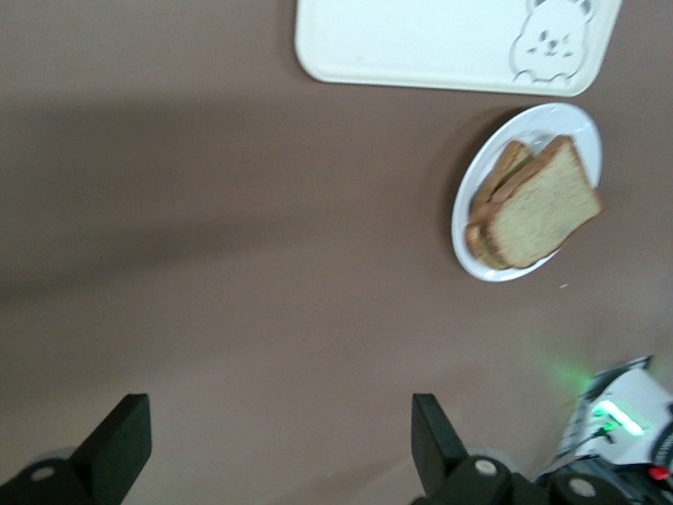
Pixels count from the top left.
For the arm to point straight at the cream bear-print tray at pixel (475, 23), its up/down shift in the gripper's own frame is 25 centimeters up.
To grasp the cream bear-print tray, the jaws have to slide right.
As far as I can tell, the cream bear-print tray is 44 centimeters from the camera.
To be in line with the plain light-brown wholemeal bread slice at pixel (547, 200), the fingertips should slide 28 centimeters right.
